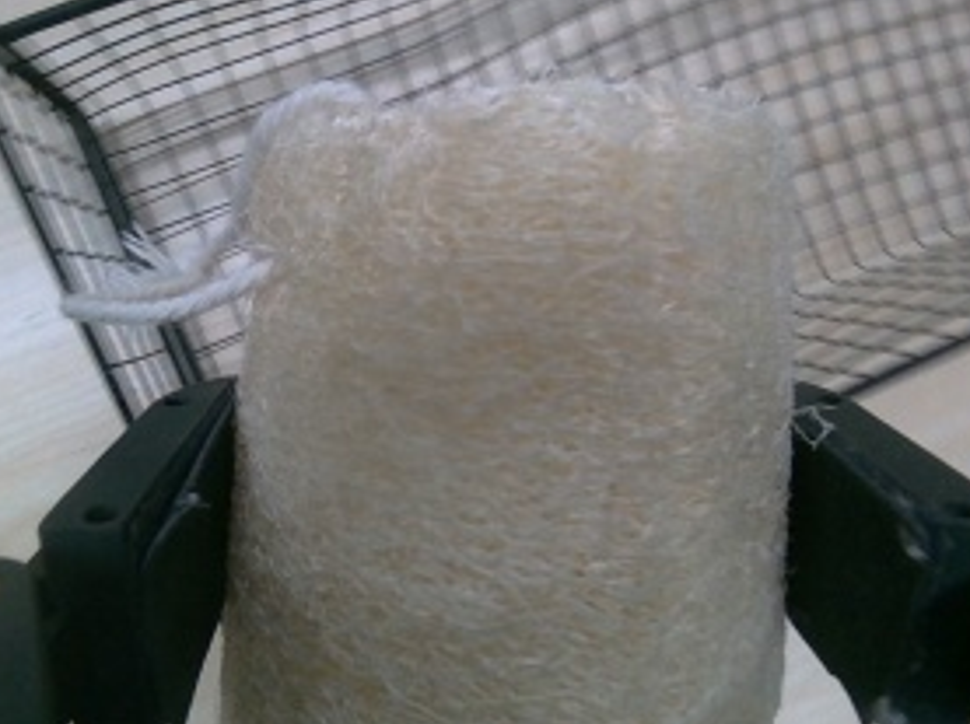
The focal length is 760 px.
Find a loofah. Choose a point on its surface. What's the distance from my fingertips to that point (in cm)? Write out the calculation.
Where the fingertips would meet: pixel (485, 428), depth ~ 11.4 cm
Loofah: pixel (513, 431), depth ~ 7.0 cm
Ahead = object depth - fingertip depth = 7.0 - 11.4 = -4.4 cm
Right of the fingertips ~ -0.1 cm
Down from the fingertips ~ -0.3 cm
Total distance = sqrt(ahead**2 + right**2 + down**2) = sqrt((-4.4)**2 + (-0.1)**2 + (-0.3)**2) = 4.4 cm
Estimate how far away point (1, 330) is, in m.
0.23
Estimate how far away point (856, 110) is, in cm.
26.9
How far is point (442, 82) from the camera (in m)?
0.24
